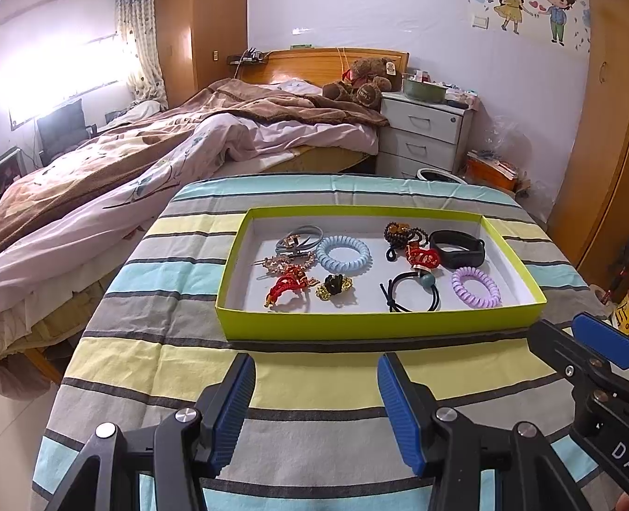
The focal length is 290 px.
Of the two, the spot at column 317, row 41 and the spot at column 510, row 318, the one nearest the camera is the spot at column 510, row 318.
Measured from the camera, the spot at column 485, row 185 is 1.27 m away.
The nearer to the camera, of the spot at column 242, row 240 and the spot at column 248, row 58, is the spot at column 242, row 240.
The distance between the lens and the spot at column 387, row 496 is 0.12 m.
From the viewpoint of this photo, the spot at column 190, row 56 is 1.72 m away.
